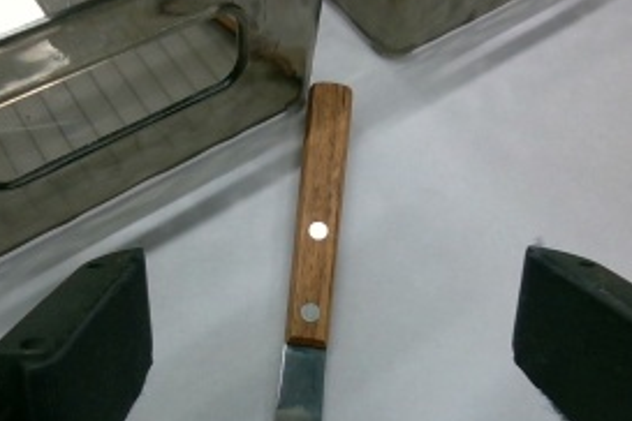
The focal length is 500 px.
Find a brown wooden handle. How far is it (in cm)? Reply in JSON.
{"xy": [329, 98], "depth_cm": 18.4}
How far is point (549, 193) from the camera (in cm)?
19.0
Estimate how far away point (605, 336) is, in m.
0.075
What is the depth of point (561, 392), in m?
0.086
